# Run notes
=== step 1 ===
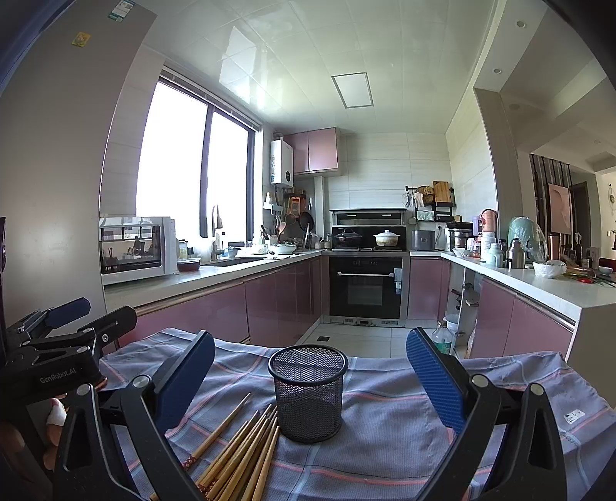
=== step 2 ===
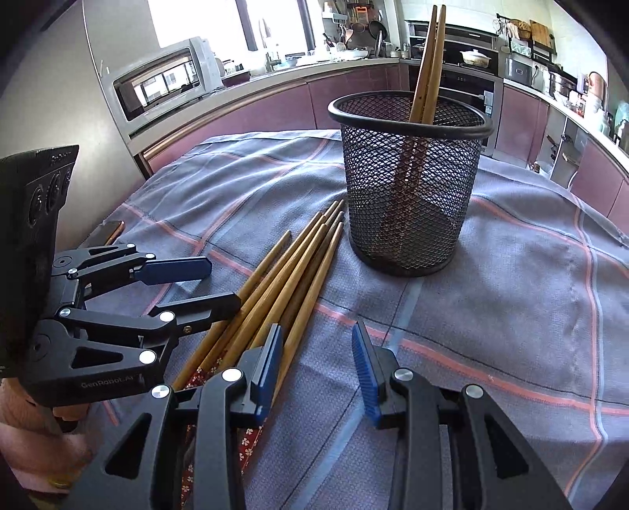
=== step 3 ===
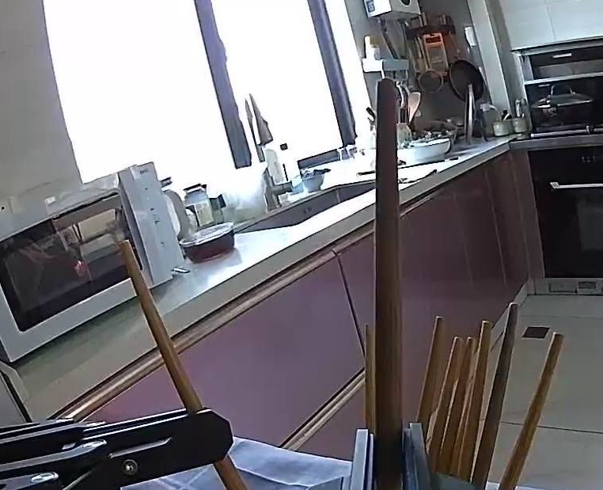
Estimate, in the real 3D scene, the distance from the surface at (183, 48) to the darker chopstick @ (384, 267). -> 1.82 m
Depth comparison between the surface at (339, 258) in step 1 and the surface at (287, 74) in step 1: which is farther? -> the surface at (339, 258) in step 1
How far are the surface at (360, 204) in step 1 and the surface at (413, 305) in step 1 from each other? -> 1.39 m
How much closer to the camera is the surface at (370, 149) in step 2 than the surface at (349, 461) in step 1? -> 0.09 m
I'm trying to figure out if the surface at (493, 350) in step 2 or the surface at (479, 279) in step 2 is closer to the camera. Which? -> the surface at (493, 350) in step 2
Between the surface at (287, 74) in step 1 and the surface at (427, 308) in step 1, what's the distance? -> 2.55 m
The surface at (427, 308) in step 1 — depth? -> 2.19 m
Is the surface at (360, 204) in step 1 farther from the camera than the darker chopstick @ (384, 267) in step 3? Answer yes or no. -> yes
